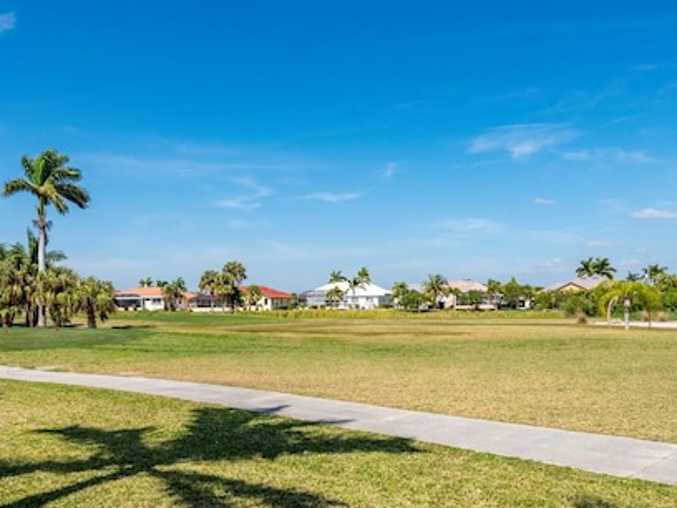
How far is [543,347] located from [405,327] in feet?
81.1

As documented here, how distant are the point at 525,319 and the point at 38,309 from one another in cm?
4906

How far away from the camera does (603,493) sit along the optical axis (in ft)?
22.3

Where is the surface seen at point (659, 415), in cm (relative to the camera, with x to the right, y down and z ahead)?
(508, 259, 1138)

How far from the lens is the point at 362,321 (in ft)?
246

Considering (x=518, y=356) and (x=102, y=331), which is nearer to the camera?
(x=518, y=356)

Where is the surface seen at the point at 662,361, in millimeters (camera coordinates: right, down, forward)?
(9925, 3322, 22077)

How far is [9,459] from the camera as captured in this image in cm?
794

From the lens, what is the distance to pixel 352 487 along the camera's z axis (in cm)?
699

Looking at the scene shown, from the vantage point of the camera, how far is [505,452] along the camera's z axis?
8572mm

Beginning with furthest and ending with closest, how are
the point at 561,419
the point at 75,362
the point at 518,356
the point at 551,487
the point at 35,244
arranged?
1. the point at 35,244
2. the point at 518,356
3. the point at 75,362
4. the point at 561,419
5. the point at 551,487

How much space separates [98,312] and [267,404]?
1509 inches

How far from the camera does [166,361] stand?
2117cm

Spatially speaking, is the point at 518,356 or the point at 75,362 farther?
the point at 518,356

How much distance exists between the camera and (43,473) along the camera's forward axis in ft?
24.1

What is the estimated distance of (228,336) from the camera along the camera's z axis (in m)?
36.1

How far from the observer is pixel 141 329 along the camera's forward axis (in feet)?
140

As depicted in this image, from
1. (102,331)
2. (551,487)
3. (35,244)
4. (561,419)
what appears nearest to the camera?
(551,487)

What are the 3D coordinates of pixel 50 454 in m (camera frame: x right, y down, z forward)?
(-3.58, 2.49, 8.26)

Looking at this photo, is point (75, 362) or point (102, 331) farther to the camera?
point (102, 331)

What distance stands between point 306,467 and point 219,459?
3.62 ft

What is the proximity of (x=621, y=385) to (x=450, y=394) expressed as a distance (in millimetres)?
4297

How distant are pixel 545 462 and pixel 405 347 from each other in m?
20.6
